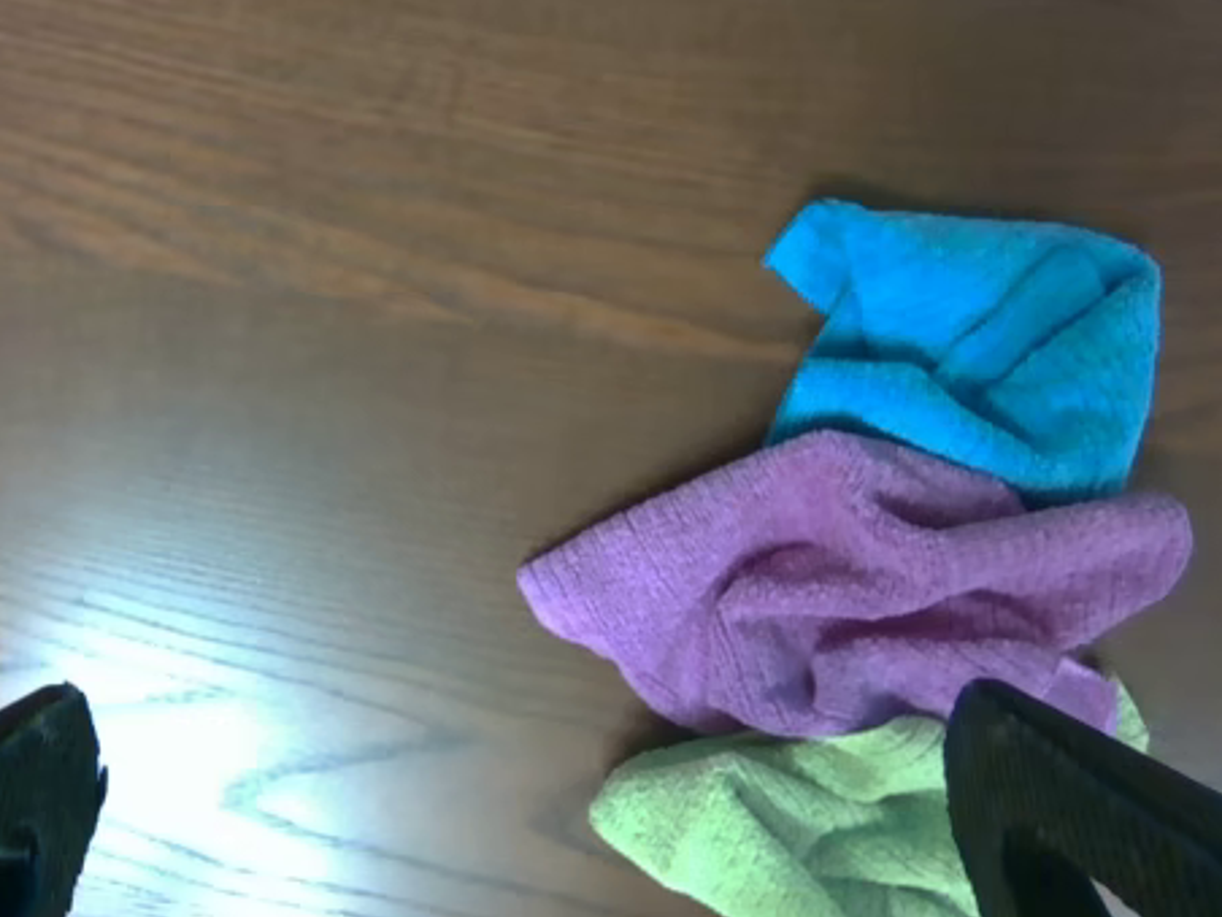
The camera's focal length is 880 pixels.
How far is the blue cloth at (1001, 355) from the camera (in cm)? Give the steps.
Actual size ≈ 13.4 cm
Opposite edges: (818, 337), (1154, 371)
Size in the image = √((1154 - 818)² + (371 - 337)²) = 338 px
Distance from the camera = focal length · actual size / size in the image = 880 · 13.4 / 338 = 34.9 cm
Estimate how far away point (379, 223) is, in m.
0.386
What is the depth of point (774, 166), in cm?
38.8
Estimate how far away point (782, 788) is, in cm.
33.9
